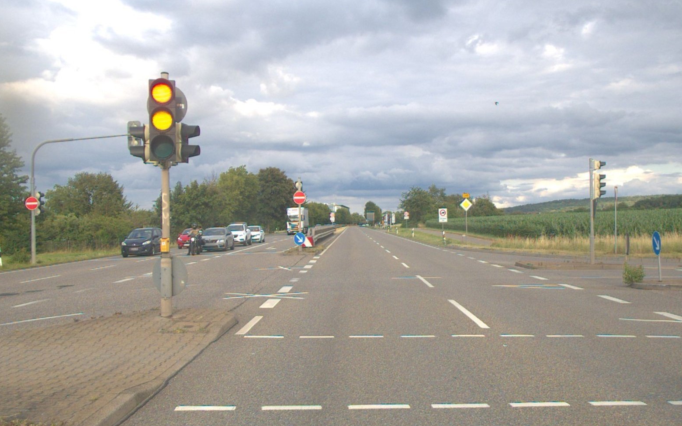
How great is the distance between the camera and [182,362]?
7.82 meters

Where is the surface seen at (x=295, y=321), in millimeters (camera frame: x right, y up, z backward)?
(-723, -1643, -11152)

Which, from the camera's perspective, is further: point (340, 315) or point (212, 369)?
point (340, 315)

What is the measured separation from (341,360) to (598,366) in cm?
282

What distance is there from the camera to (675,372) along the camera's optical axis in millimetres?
7227

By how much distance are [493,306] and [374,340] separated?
4754 mm

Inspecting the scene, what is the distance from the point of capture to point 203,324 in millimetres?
10046

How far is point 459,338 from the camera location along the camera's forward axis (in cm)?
942

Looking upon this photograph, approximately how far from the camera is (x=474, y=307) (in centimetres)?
1286

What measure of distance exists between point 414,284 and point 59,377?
461 inches

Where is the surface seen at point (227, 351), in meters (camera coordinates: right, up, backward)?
(-1.37, -1.60, -8.61)

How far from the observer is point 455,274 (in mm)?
21814

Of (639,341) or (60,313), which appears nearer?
(639,341)

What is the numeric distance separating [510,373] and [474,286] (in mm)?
10729

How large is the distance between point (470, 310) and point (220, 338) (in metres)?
5.05

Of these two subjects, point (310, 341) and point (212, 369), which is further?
point (310, 341)

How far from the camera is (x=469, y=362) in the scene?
310 inches

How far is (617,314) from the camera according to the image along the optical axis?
1221 cm

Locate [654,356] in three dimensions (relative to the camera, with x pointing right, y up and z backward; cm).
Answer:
(366, -160, -809)

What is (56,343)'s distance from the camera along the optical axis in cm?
892

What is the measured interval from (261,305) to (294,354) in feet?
16.7

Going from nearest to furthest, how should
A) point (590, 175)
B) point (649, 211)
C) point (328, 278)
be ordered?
point (328, 278)
point (590, 175)
point (649, 211)

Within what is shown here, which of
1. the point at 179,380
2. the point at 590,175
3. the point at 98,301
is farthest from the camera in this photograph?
the point at 590,175
